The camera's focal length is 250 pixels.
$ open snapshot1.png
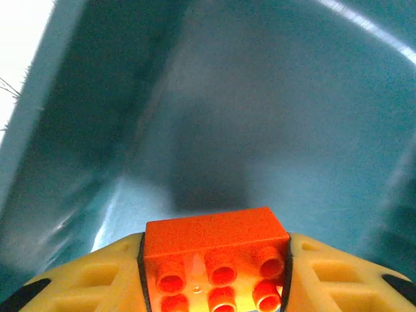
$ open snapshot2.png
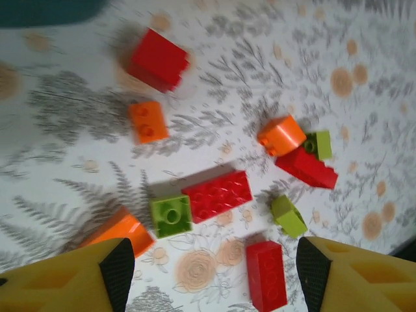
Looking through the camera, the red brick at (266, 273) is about 25.2 cm away.
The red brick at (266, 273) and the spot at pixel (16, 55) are 28.8 cm apart.
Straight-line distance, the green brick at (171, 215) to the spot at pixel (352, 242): 25.9 cm.
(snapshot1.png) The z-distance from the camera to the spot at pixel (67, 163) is 7.5 cm.
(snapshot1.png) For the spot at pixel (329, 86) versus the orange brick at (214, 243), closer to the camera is the orange brick at (214, 243).
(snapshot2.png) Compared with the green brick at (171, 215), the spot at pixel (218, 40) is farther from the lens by 4.3 cm.
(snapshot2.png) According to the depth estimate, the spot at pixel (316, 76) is 31.3 cm from the camera.
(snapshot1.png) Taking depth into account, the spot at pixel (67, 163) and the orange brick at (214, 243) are 5.1 cm apart.
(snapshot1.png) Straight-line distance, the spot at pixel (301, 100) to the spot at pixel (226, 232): 7.3 cm.
